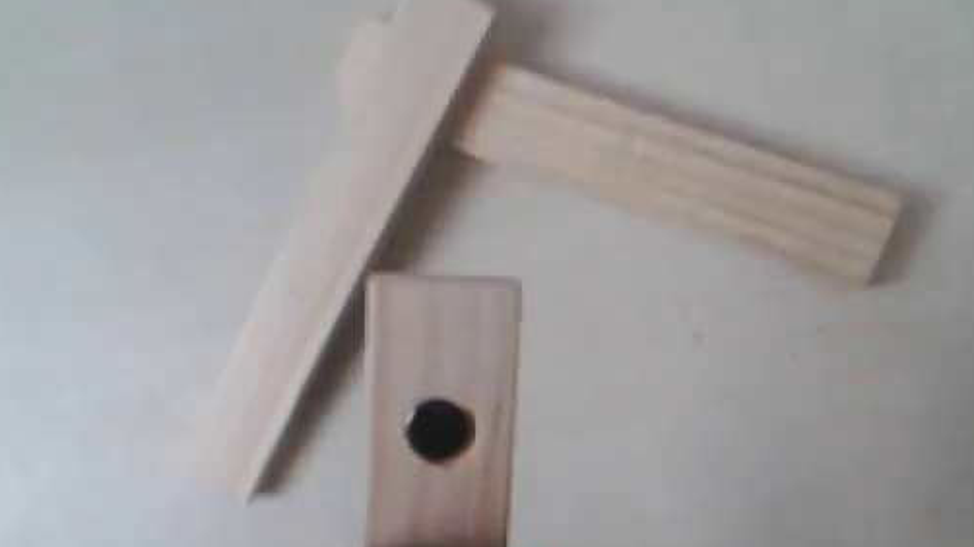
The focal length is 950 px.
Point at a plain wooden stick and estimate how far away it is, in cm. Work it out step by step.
Position in the image: (652, 163)
Opposite edges: (472, 104), (886, 242)
Size in the image = √((886 - 472)² + (242 - 104)²) = 436 px
Actual size ≈ 7.9 cm
Depth = focal length · actual size / size in the image = 950 · 7.9 / 436 = 17.2 cm
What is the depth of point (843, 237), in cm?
17.0
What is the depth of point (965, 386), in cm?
17.6
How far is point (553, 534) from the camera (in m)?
0.20
